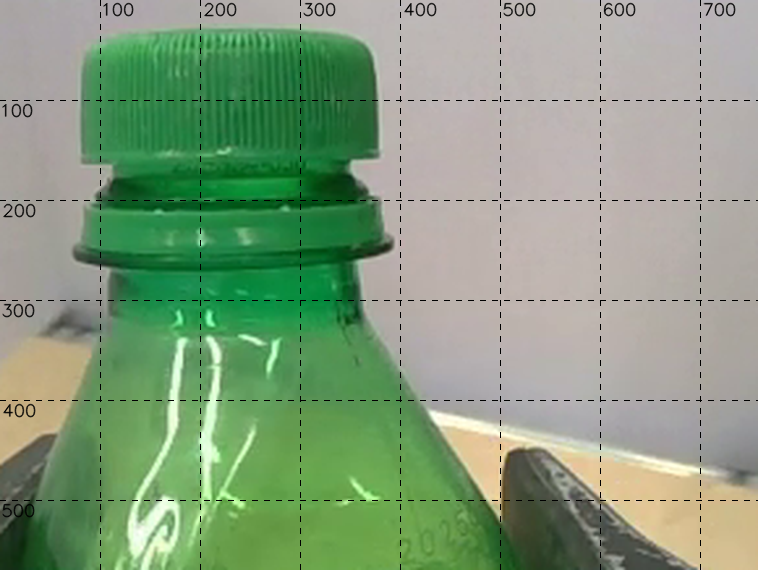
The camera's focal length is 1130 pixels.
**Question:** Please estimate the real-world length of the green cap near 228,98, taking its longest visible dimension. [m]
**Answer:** ~0.029 meters.

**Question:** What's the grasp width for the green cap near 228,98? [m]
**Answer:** ~0.013 meters.

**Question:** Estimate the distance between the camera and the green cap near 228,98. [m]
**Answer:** ~0.104 meters.

